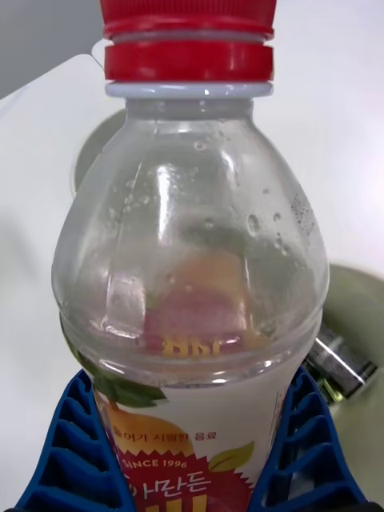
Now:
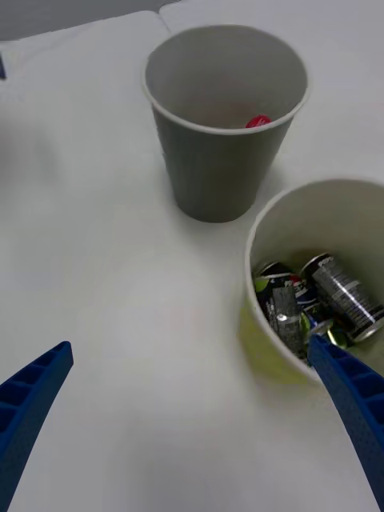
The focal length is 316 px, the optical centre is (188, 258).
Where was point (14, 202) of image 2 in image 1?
out of view
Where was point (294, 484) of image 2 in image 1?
out of view
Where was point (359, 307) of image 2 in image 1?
[343, 367]
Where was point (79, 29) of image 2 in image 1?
[17, 96]
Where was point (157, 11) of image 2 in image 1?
[90, 53]
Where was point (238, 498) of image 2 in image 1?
out of view
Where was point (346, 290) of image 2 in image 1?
[328, 351]
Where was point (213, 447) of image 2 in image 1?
out of view
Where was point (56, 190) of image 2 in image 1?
[32, 283]
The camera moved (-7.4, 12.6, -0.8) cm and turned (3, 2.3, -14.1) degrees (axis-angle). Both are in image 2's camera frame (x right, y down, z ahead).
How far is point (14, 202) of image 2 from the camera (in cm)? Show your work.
Same point in image 1: out of view, so can't triangulate
Estimated depth ≈ 54.8 cm
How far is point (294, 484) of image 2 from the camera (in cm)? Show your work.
Same point in image 1: out of view, so can't triangulate
Estimated depth ≈ 38.6 cm
